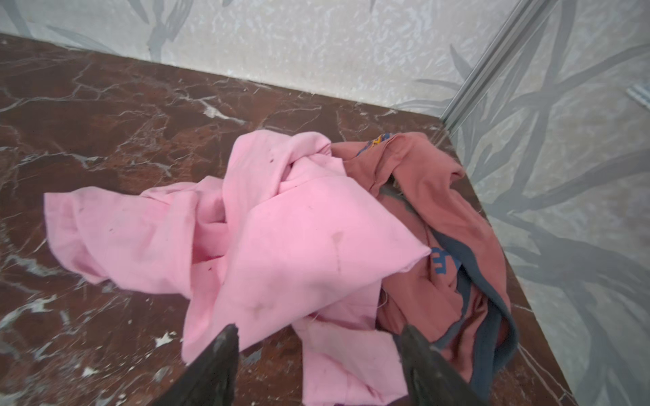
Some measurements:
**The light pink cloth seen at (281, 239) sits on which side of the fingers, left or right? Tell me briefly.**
The answer is left.

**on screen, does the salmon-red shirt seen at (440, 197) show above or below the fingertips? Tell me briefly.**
The salmon-red shirt seen at (440, 197) appears above the fingertips in the shot.

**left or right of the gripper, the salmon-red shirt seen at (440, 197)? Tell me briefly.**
Right, that's it.

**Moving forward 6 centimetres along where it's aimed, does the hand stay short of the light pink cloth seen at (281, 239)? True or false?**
True

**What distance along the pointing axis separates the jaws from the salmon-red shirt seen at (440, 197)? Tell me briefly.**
About 14.6 centimetres, forward only.

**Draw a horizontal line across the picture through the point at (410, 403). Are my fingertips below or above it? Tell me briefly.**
The fingertips appear above the point at (410, 403) in the picture.

